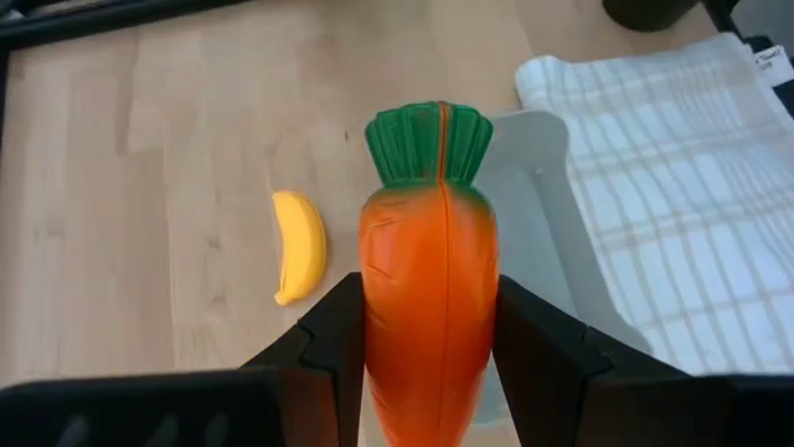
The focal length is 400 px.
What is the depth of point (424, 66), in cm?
39.5
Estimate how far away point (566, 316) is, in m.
0.080
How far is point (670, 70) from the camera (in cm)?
37.2
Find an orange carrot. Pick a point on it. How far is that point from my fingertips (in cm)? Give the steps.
Where the fingertips would meet: at (437, 298), depth: about 11.0 cm
Orange carrot: at (428, 279), depth: about 8.5 cm
Ahead = object depth - fingertip depth = 8.5 - 11.0 = -2.5 cm
Right of the fingertips: about -0.4 cm
Down from the fingertips: about -0.8 cm
Straight-line distance = sqrt(ahead^2 + right^2 + down^2) = sqrt((-2.5)^2 + (-0.4)^2 + (-0.8)^2) = 2.7 cm
